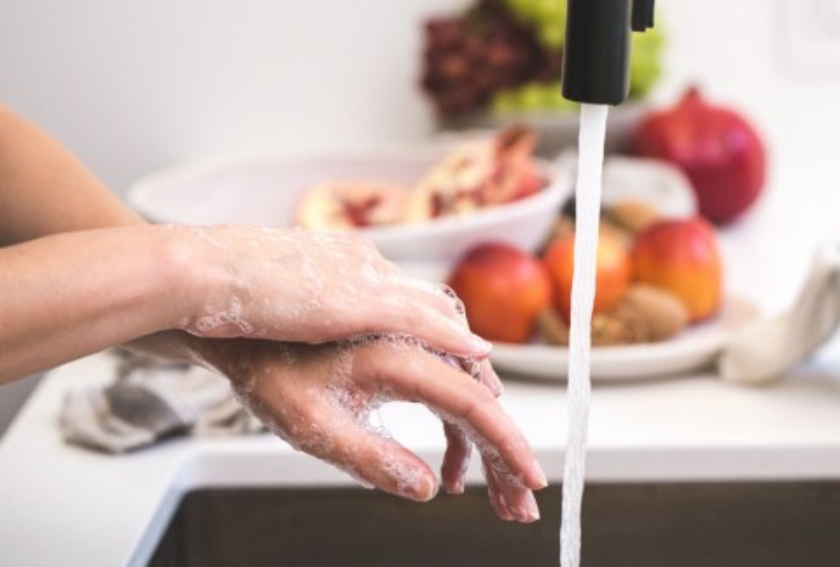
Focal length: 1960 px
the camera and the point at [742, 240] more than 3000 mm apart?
no

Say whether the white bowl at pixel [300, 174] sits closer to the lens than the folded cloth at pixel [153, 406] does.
no

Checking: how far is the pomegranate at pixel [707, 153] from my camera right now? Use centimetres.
151.6 cm from the camera.

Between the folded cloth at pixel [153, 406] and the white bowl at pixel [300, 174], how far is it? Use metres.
Around 0.367 m, point to point.

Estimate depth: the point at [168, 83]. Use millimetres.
1581 mm, roughly.

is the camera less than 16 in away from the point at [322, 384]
no

